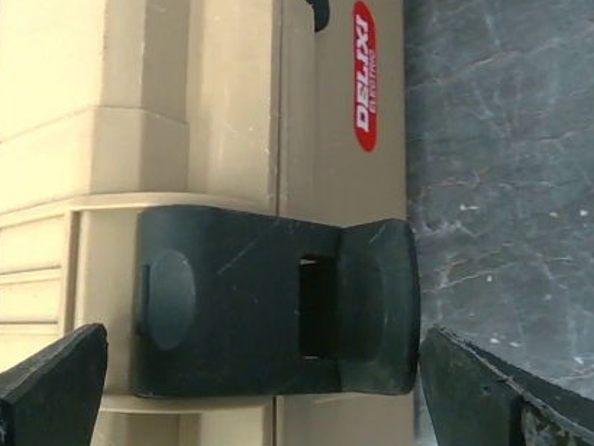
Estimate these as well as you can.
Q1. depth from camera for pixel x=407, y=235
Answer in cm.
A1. ~16.1 centimeters.

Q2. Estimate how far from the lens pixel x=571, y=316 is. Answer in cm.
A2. ~28.2 centimeters.

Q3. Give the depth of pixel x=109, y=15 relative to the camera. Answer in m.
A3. ~0.174 meters.

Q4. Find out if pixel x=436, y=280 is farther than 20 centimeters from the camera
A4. Yep.

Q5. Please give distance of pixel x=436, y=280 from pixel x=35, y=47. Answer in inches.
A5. ~9.2 inches.

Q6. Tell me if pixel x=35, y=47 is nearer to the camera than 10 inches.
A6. Yep.

